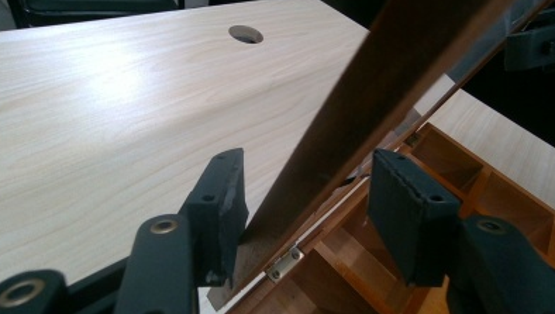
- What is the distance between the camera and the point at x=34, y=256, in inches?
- About 7.2 inches from the camera.
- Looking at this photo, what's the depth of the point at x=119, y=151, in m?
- It's 0.249 meters away.
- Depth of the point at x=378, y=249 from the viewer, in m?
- 0.242 meters.
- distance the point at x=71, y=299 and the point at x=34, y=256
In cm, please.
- It's about 16.5 centimeters.
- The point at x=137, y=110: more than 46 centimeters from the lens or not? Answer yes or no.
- no
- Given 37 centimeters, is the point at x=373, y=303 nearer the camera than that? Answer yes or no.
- yes
